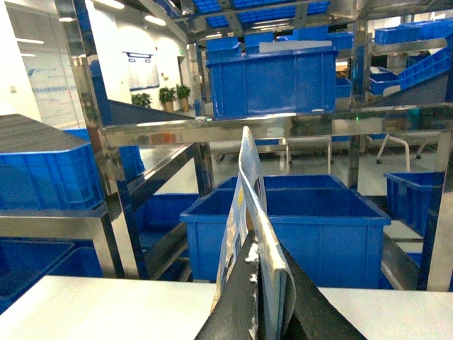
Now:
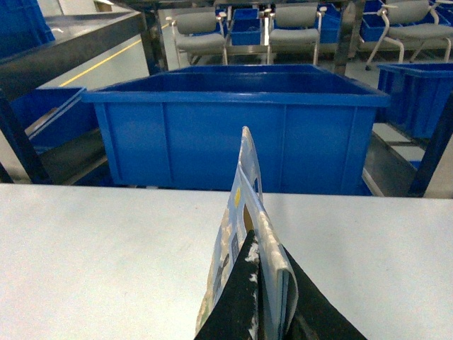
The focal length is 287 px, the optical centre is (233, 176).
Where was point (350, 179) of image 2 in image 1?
[371, 276]
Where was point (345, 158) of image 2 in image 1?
[366, 260]
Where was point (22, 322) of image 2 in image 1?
out of view
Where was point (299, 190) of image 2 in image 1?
[333, 284]
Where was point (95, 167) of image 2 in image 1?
[169, 264]
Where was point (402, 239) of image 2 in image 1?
[413, 322]
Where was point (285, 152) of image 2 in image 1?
[321, 256]
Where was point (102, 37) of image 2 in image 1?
[174, 163]
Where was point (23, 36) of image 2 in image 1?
[130, 171]
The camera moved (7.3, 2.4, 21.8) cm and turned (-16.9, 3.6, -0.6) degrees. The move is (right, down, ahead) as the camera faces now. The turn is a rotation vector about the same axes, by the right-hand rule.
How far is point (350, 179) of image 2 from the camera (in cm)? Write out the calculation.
In image 1: (371, 276)
Lens distortion: small
Without the rotation = (371, 276) rotated by (16.9, -3.6, 0.6) degrees = (342, 187)
Parallax in x = 342 - 350 = -8 px, too small to triangulate
Depth: about 45.8 cm
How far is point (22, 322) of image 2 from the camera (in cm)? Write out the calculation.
In image 1: out of view, so can't triangulate
Depth: about 27.9 cm
